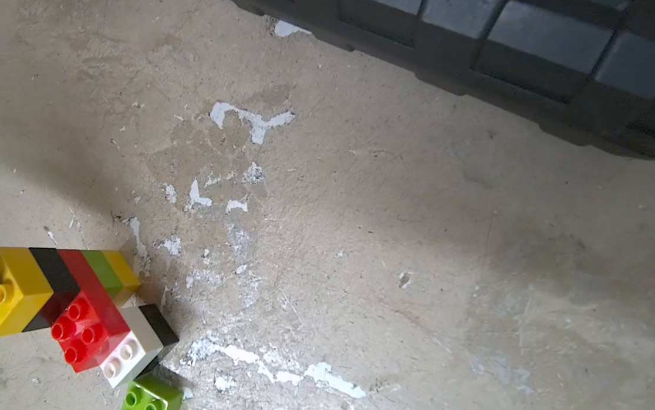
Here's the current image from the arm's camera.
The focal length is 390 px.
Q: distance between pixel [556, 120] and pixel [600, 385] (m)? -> 0.121 m
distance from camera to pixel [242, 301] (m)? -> 0.251 m
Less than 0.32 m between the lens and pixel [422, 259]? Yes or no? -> Yes
